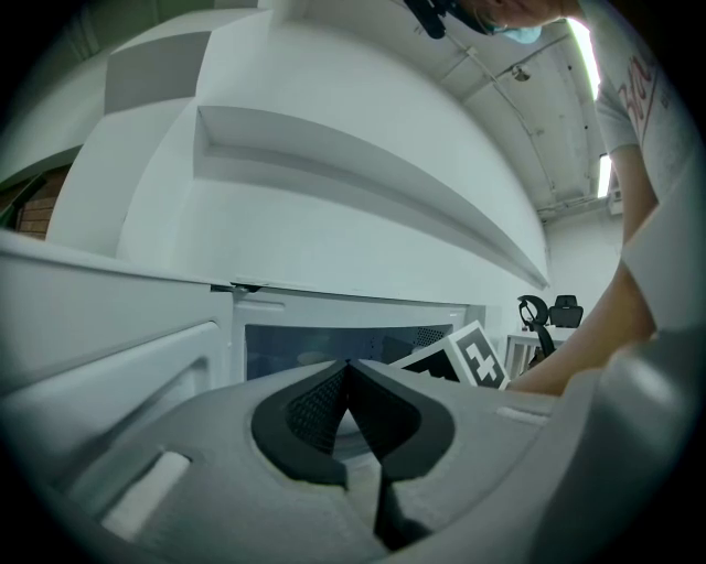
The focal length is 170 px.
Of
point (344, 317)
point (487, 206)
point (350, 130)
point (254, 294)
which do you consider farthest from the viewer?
point (487, 206)

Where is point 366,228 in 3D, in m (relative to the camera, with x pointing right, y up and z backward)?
(0.058, 0.188, -0.595)

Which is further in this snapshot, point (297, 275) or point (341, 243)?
point (341, 243)

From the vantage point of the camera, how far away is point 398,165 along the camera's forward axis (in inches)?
20.33

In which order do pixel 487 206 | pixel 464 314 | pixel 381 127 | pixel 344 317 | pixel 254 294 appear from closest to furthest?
pixel 254 294 → pixel 344 317 → pixel 464 314 → pixel 381 127 → pixel 487 206

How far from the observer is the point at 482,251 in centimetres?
96.7

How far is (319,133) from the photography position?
40.4 cm

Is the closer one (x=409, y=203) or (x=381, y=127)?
(x=381, y=127)

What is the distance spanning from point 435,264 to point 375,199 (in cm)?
40.7

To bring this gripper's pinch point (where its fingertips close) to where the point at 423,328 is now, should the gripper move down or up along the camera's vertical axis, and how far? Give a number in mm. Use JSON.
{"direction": "down", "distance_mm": 40}

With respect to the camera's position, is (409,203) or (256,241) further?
(409,203)

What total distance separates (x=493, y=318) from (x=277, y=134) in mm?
737

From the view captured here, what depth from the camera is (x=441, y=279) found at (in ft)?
2.464

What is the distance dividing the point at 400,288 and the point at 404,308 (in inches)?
18.20

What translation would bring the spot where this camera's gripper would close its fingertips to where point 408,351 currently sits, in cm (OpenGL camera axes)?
(11.1, -9.6, -20.6)

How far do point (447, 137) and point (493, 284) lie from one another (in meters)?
1.046

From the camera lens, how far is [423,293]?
68.9 centimetres

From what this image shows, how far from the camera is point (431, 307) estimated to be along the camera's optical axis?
0.717 feet

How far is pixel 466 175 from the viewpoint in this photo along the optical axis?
0.678 metres

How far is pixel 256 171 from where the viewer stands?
0.446 meters

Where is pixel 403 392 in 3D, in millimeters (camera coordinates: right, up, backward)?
(24, -52, -66)

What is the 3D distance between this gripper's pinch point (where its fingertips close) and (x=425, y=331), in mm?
225

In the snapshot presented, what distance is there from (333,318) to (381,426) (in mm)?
103

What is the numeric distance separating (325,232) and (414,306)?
0.409 meters

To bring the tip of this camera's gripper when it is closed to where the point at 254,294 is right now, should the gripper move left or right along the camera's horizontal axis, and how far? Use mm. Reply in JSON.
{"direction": "left", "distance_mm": 90}

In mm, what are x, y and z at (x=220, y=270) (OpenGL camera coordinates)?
(-366, 26, -396)

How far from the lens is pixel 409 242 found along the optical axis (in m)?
0.677
